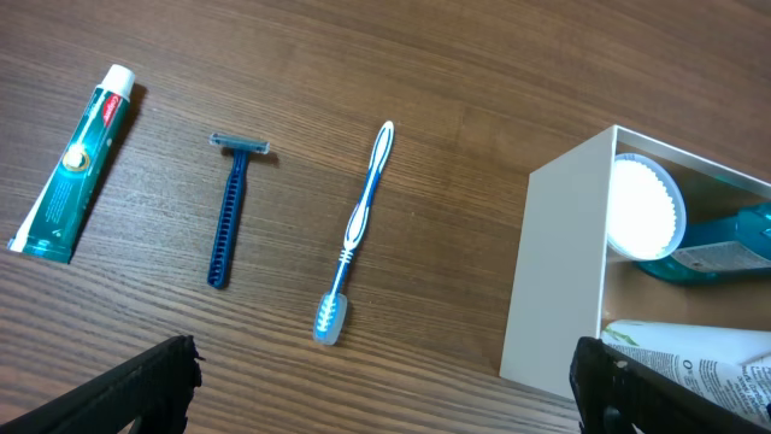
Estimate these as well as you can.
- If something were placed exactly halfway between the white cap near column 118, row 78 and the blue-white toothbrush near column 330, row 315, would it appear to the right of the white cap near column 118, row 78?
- Yes.
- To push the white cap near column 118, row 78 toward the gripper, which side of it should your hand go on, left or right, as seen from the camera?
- Left.
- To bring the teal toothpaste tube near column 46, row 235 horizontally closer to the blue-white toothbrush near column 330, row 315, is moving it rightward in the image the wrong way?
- No.
